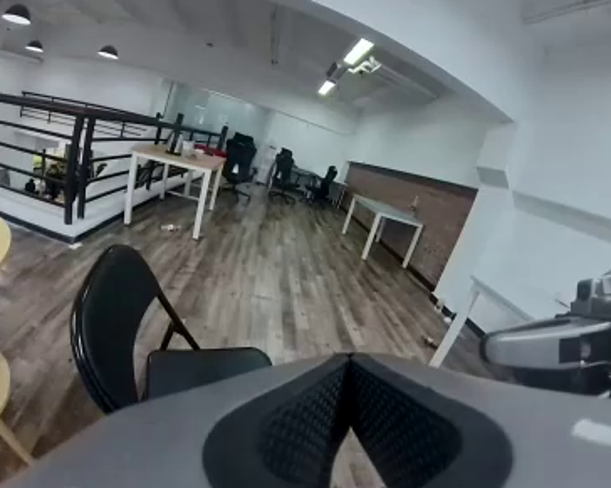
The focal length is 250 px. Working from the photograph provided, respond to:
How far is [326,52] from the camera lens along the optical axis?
14.569ft

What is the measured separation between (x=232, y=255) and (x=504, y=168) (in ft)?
8.967

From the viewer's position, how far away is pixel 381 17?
140.0 cm

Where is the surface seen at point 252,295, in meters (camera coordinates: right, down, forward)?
(-0.401, 0.391, 1.906)

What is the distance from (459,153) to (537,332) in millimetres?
3460

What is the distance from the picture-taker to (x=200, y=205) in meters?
2.395

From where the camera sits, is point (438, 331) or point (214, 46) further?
point (214, 46)

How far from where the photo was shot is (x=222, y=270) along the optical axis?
2112mm

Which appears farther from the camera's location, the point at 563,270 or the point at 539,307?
the point at 563,270

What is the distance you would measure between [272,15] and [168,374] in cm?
517.4

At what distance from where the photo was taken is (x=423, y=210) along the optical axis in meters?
3.394

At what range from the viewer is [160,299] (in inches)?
27.88

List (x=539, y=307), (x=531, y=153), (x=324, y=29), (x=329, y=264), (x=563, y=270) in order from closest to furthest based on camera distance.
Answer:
(x=539, y=307) → (x=563, y=270) → (x=531, y=153) → (x=329, y=264) → (x=324, y=29)

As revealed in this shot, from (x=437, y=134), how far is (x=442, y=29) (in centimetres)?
205.9

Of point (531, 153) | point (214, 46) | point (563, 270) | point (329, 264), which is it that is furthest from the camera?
point (214, 46)

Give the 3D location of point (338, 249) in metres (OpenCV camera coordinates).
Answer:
(0.460, 0.073, 3.569)

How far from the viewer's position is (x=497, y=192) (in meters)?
2.047

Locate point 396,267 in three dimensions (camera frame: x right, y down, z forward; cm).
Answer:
(132.8, 35.5, 352.4)

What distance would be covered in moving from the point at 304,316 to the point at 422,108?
4.061 meters

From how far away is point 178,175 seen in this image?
4272 mm

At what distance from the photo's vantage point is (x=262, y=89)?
5.674 metres

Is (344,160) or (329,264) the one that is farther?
(344,160)

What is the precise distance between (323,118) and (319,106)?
1.028 ft
